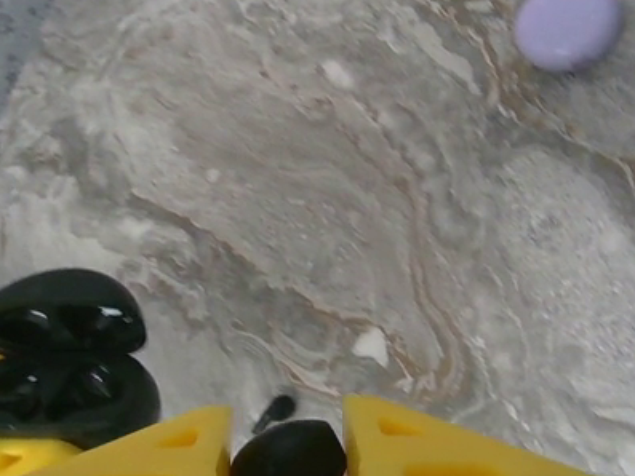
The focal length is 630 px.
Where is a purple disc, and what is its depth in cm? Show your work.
Pixel: (568, 24)
Edges: (515, 24), (621, 24)
Size in pixels = 621 - 515 = 106 px
Actual size: about 4.9 cm
Distance from the camera = focal length * actual size / size in pixels = 630 * 4.9 / 106 = 29.1 cm
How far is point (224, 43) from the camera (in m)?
0.494
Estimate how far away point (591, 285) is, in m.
0.277
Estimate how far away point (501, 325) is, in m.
0.294
